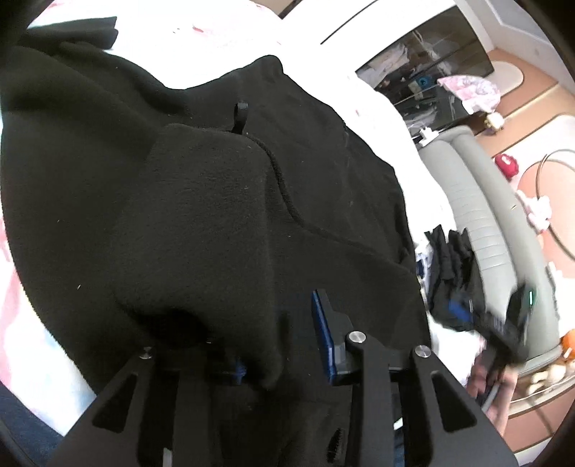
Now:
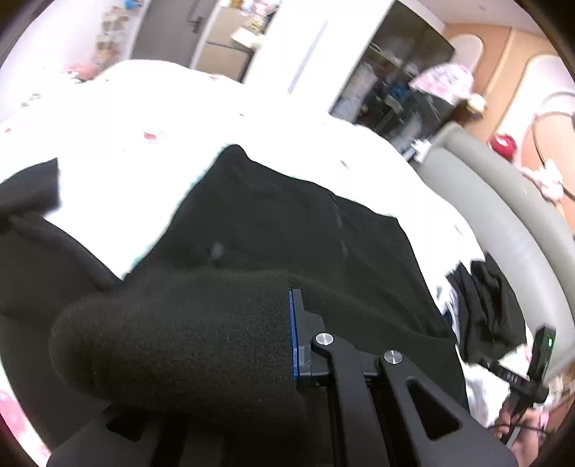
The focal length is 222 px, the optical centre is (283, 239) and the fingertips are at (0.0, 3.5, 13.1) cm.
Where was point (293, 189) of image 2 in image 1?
[314, 107]
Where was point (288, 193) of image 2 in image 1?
[309, 109]
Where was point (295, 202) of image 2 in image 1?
[314, 116]
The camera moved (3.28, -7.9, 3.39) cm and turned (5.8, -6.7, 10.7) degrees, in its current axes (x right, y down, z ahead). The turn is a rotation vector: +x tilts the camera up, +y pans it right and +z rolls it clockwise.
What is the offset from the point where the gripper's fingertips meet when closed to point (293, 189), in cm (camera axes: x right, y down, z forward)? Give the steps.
In image 1: (314, 107)
Lens distortion: too large to triangulate
Depth ≈ 26.0 cm
Right of the camera = (x − centre x) × depth ÷ focal length = (293 − 283) × 26.0 ÷ 222 = 1.2 cm
Down from the camera = (y − centre y) × depth ÷ focal length = (189 − 239) × 26.0 ÷ 222 = -5.9 cm
From the fingertips = (right, down, depth) − fingertips = (1.2, -5.9, 26.0) − (0.0, 3.5, 13.1) = (1.2, -9.4, 12.9) cm
Would the fingertips close on that exact spot? no
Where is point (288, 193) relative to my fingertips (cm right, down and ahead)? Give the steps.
In image 1: (309, 109)
Lens distortion: too large to triangulate
Depth ≈ 25.4 cm
Right of the camera = (x − centre x) × depth ÷ focal length = (288 − 283) × 25.4 ÷ 222 = 0.6 cm
Down from the camera = (y − centre y) × depth ÷ focal length = (193 − 239) × 25.4 ÷ 222 = -5.3 cm
From the fingertips = (right, down, depth) − fingertips = (0.6, -5.3, 25.4) − (0.0, 3.5, 13.1) = (0.6, -8.8, 12.3) cm
Would the fingertips close on that exact spot? no
